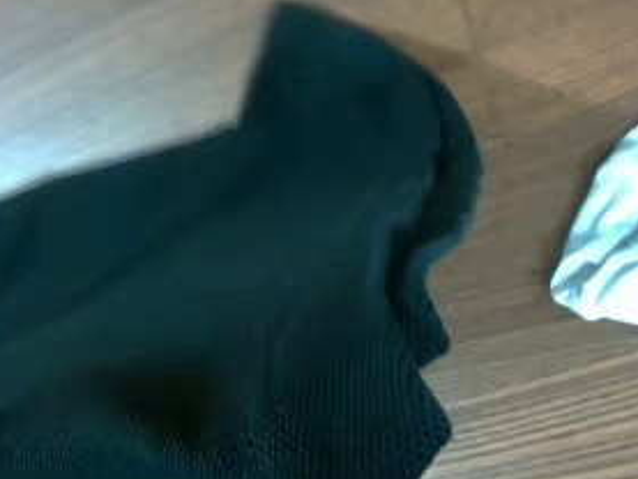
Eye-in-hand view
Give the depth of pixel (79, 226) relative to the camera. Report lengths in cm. 44 centimeters or so.
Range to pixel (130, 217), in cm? The camera is 43 centimeters from pixel (130, 217).
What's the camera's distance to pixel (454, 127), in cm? About 38 centimeters.
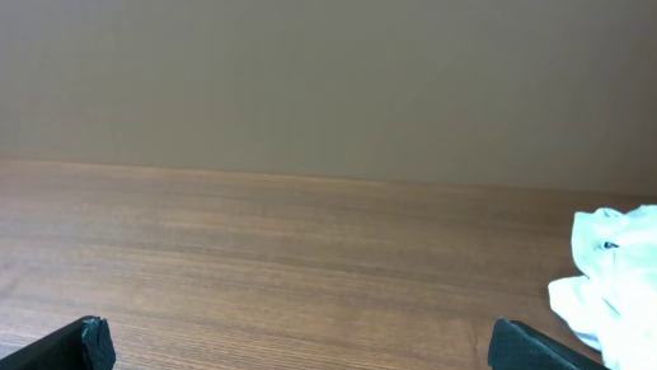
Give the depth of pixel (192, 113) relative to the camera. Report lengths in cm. 62 centimeters or so.
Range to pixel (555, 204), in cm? The camera is 56 centimeters from pixel (555, 204).
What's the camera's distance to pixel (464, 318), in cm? About 37 centimeters.
